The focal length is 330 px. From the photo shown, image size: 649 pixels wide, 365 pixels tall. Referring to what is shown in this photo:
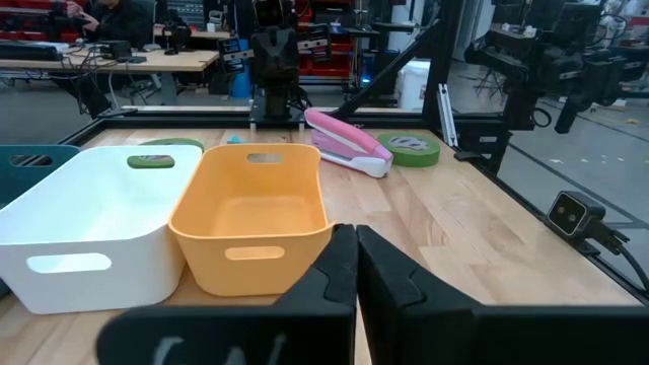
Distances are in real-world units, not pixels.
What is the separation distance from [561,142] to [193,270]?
396.8 centimetres

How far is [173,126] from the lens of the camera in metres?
0.723

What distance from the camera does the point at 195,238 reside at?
264 mm

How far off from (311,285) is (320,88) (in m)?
4.588

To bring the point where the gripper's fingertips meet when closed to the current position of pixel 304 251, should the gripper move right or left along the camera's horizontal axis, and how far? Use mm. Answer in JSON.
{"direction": "left", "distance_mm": 29}

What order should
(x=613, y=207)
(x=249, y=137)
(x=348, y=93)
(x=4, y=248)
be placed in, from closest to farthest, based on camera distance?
(x=4, y=248) → (x=249, y=137) → (x=613, y=207) → (x=348, y=93)

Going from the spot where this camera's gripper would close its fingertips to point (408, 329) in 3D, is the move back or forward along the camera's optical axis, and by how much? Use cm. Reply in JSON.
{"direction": "back", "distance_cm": 5.3}

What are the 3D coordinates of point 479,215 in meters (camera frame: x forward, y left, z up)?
(0.462, -0.215, -0.041)

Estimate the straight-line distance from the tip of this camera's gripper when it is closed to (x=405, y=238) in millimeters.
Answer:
312

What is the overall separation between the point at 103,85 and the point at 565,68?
2872 mm

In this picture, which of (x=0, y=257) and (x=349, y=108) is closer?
(x=0, y=257)

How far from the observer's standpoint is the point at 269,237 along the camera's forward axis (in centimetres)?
26.0

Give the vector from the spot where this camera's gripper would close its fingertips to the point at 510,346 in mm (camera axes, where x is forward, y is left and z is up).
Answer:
(-73, -10, 1)

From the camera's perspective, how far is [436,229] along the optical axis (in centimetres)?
42.6

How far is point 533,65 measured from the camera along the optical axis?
0.757 metres

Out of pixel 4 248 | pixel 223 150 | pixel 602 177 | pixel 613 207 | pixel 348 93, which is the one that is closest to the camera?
pixel 4 248

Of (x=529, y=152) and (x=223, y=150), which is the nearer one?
(x=223, y=150)

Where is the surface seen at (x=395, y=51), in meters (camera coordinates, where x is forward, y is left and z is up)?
(3.633, -0.763, 1.498)

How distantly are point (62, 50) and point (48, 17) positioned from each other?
2.178 feet

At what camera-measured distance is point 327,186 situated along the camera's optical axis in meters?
0.517

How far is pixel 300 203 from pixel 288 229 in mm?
62

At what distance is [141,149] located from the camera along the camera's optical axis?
1.349 feet

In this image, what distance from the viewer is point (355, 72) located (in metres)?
3.863

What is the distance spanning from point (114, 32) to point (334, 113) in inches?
93.83

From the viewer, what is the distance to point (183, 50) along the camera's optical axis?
2430 mm

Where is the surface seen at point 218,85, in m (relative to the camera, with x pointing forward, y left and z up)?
(2.168, 0.720, 0.666)

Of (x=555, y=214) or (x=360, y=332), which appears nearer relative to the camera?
(x=360, y=332)
